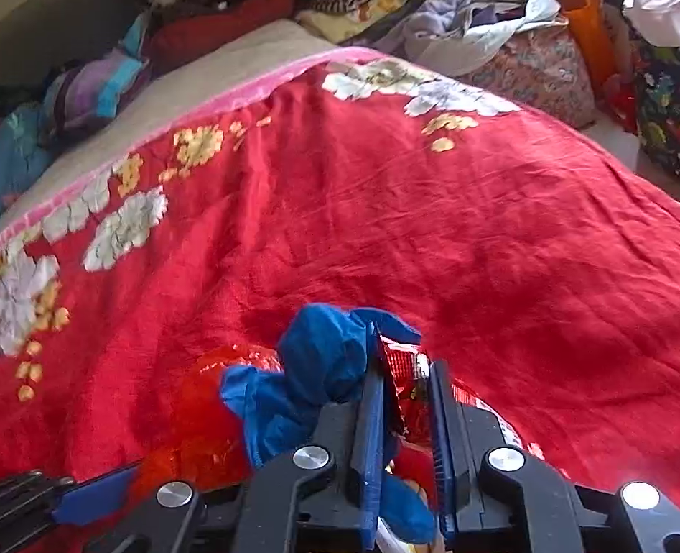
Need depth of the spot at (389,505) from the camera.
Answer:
12.9 centimetres.
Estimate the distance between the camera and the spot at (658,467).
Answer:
13.3 centimetres.
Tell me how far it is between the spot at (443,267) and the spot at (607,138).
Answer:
122.7 centimetres.
